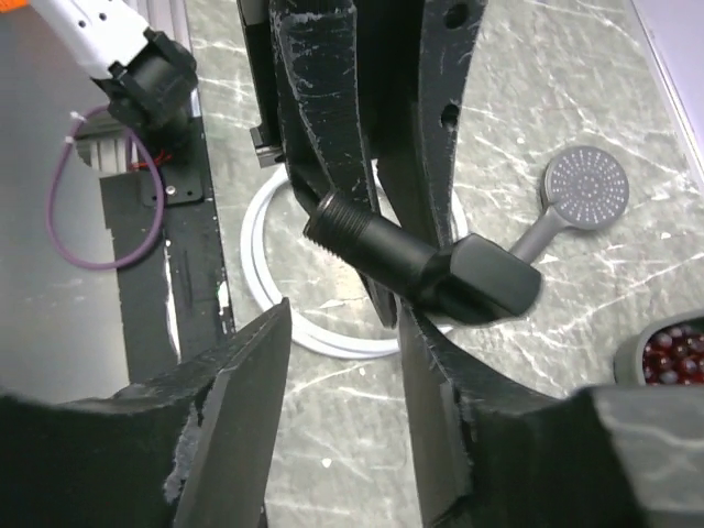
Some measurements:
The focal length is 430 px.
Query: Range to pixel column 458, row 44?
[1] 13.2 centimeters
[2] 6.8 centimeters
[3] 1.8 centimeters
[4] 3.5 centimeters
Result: 1
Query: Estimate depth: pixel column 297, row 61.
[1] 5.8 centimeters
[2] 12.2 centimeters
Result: 2
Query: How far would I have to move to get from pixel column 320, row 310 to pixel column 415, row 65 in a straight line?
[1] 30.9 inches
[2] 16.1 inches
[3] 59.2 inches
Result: 2
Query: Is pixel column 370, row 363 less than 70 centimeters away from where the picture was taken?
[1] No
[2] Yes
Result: 2
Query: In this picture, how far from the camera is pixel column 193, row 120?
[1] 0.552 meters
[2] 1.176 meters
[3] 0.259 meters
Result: 1
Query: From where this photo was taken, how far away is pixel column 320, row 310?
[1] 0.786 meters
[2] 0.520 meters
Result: 2
